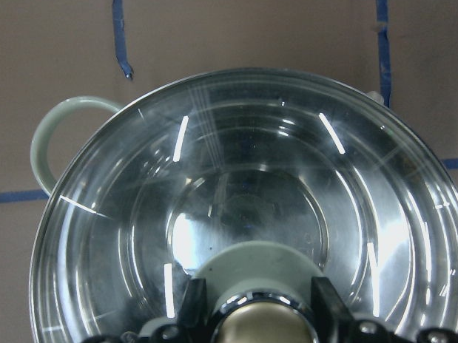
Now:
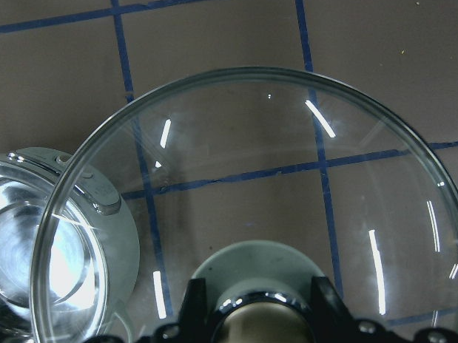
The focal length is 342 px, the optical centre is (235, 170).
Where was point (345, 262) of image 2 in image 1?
out of view
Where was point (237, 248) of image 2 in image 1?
moved
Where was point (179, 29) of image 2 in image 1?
out of view
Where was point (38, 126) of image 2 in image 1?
[249, 61]
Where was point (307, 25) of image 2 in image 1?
out of view
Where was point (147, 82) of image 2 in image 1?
[410, 10]
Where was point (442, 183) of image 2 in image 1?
moved
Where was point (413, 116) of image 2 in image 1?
out of view
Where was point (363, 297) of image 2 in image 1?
out of view
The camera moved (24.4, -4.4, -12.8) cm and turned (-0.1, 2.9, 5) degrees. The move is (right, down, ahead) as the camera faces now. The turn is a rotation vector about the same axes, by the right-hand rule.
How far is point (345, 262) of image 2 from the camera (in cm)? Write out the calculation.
In image 1: out of view, so can't triangulate
Depth by eye ≈ 46.6 cm
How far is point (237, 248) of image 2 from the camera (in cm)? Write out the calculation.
In image 1: it moved, so can't triangulate
Depth by eye ≈ 15.7 cm
